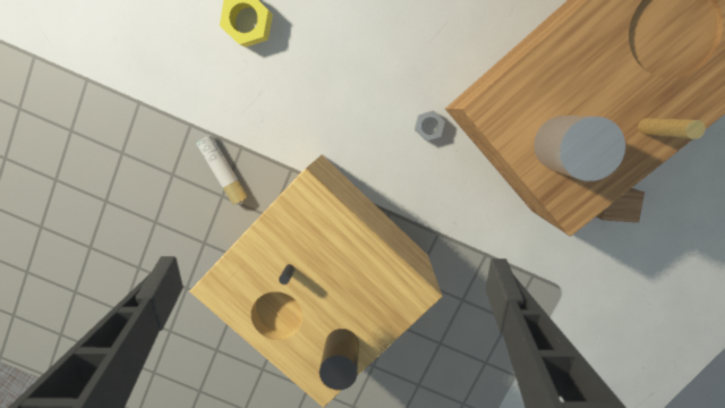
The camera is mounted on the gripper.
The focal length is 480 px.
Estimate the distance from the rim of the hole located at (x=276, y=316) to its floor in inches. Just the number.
0.4
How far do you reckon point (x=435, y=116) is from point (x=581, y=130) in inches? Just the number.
3.9
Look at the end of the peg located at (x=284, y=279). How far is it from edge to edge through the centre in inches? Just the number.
0.2
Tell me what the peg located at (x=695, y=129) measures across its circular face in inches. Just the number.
0.3
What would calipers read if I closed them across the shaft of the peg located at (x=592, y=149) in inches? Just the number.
1.1
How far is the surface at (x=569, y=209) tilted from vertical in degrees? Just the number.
90
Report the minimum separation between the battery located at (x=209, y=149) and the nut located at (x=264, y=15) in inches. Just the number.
2.2
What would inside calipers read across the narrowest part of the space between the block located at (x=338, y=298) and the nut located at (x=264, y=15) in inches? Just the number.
3.0
